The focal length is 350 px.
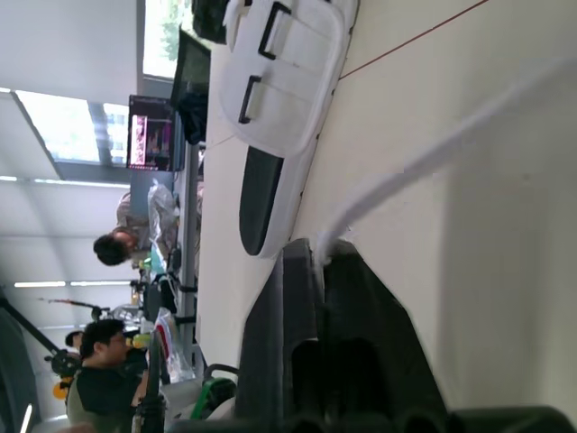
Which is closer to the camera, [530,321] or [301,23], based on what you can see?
[530,321]

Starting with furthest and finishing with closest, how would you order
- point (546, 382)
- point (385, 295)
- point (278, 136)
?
1. point (278, 136)
2. point (546, 382)
3. point (385, 295)

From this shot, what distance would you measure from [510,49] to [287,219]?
0.205 meters

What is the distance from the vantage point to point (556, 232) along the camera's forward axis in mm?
118

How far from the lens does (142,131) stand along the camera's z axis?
4.901 feet

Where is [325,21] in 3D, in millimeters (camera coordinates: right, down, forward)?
(23, -133, 235)

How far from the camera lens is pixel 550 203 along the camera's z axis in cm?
12.1

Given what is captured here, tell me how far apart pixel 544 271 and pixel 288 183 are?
0.654 ft

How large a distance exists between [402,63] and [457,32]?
0.037 m

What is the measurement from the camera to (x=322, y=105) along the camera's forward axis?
0.853 feet

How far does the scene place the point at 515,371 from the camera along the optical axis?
0.417ft

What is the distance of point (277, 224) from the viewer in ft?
1.026

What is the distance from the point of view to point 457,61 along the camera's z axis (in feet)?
0.527

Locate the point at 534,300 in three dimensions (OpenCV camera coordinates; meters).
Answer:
(0.085, 0.029, 0.123)

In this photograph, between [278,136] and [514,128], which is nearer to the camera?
[514,128]

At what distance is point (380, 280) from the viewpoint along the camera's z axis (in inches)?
2.96

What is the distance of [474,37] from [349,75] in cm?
10.2

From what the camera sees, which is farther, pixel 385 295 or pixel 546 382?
pixel 546 382

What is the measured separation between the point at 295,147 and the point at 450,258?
0.155m

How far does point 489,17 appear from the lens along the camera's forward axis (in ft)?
0.485

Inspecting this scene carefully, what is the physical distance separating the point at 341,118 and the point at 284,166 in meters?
0.061

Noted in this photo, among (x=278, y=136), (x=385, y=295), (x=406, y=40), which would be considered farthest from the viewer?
(x=278, y=136)

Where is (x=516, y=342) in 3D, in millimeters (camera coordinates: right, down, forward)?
(82, 45, 127)
